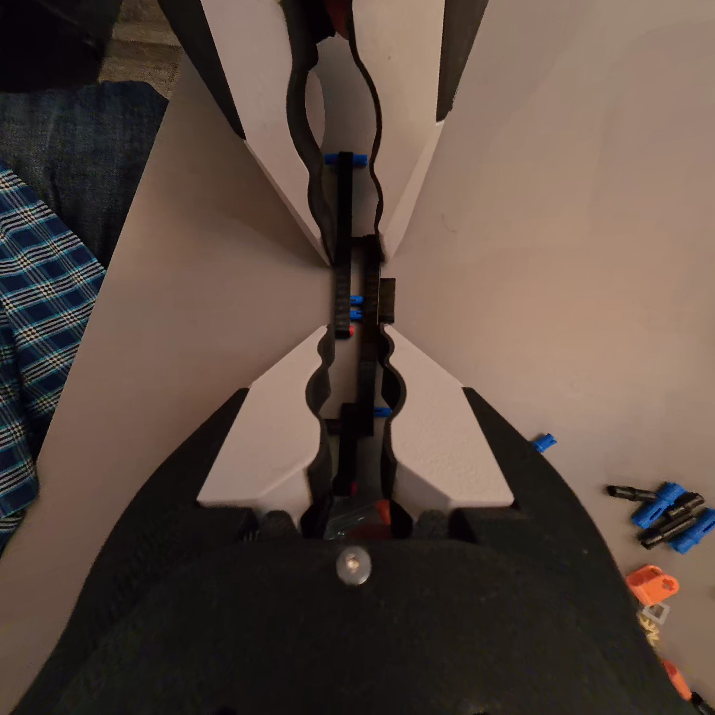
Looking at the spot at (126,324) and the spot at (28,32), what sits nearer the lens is the spot at (126,324).
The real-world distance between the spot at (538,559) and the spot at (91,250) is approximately two hundred seventy-five millimetres.
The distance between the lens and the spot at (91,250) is one hundred ninety-eight millimetres.
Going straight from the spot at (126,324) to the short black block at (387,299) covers one hundred forty-eight millimetres.
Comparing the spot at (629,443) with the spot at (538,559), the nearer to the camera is the spot at (538,559).
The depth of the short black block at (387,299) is one hundred fifty-five millimetres.
